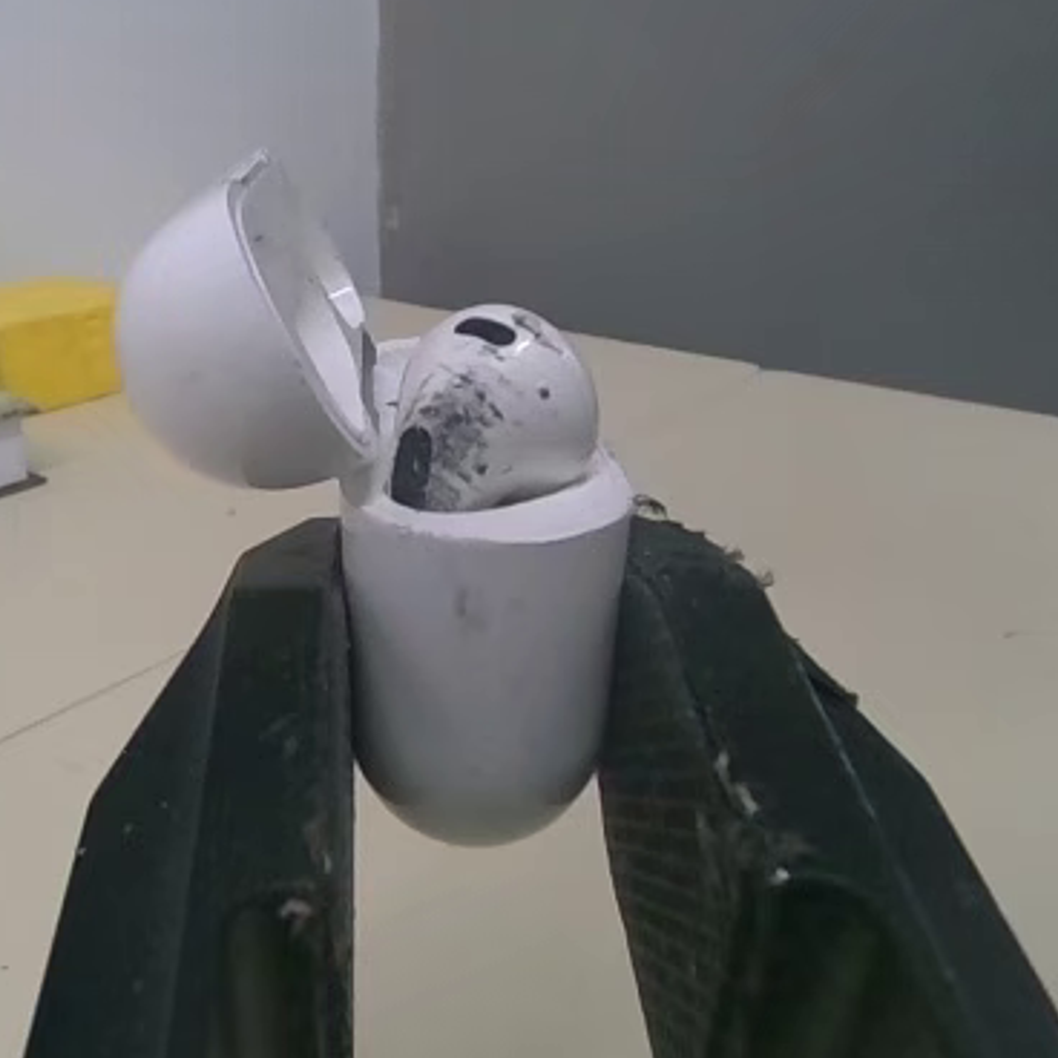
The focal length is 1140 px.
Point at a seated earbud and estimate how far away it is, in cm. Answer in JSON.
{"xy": [498, 395], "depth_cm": 7.3}
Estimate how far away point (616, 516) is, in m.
0.07
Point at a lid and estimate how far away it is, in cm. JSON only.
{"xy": [242, 323], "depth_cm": 6.9}
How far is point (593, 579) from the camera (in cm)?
7.5
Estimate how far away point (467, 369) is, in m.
0.07
